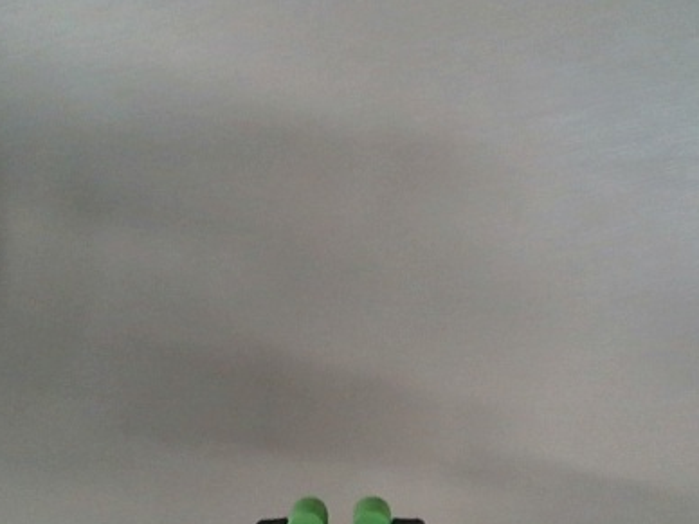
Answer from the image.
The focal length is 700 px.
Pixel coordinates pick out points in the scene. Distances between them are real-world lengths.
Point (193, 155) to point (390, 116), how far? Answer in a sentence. The segment joining point (193, 155) and point (390, 116) has a length of 6 centimetres.
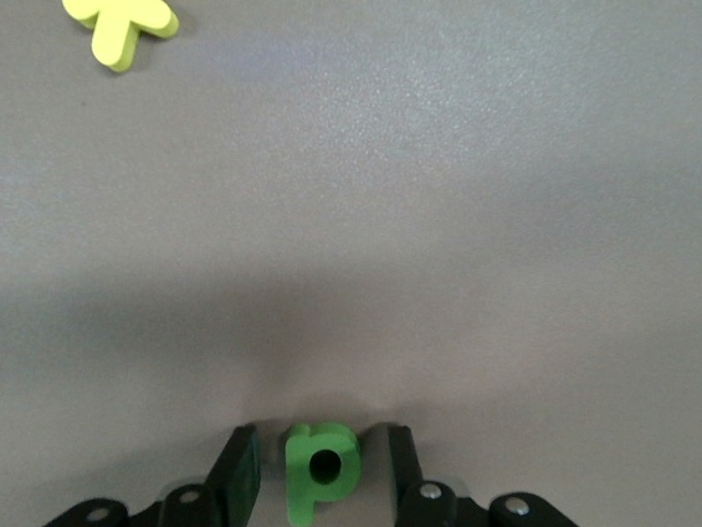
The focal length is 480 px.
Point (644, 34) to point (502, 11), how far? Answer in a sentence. The segment joining point (644, 34) and point (502, 11) has a length of 5 centimetres.
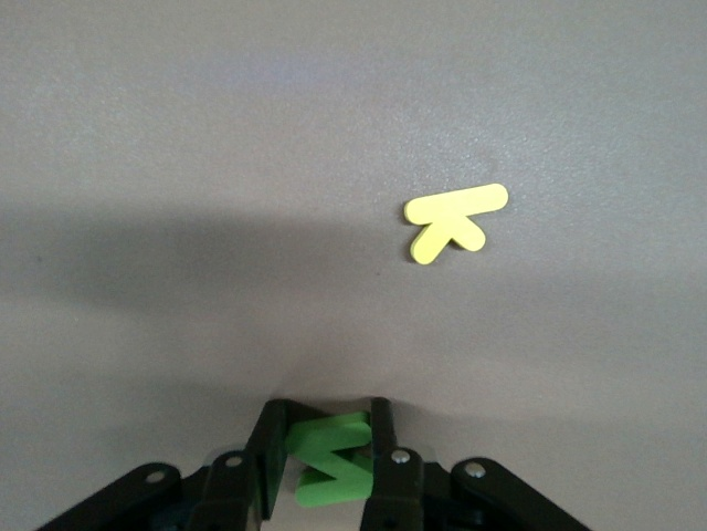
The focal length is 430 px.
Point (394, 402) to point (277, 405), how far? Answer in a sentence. The segment joining point (394, 402) and point (277, 405) has a length of 4 centimetres.
